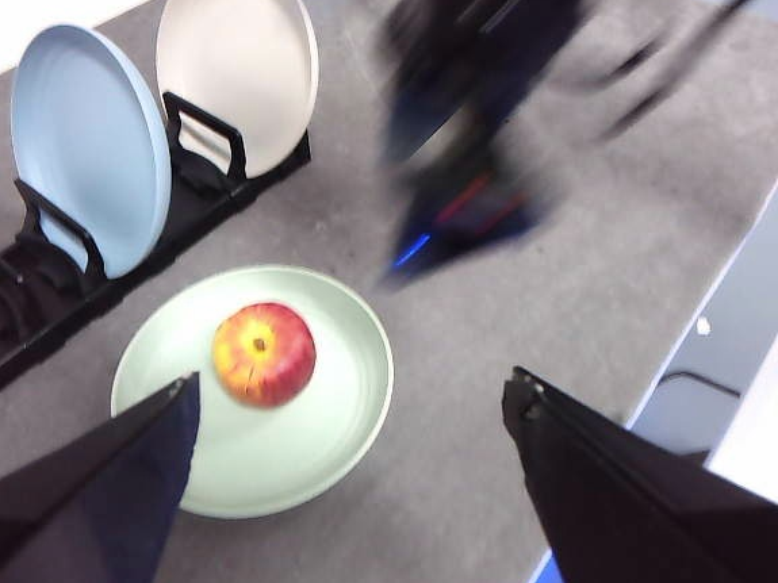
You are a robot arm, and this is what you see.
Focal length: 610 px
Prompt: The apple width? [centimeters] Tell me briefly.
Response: 6.8 cm

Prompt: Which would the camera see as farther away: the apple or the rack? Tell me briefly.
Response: The rack.

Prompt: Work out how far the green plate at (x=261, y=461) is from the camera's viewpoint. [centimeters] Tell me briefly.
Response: Depth: 41.9 cm.

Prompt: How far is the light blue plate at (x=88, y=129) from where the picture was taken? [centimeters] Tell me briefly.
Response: I'd estimate 50.8 cm.

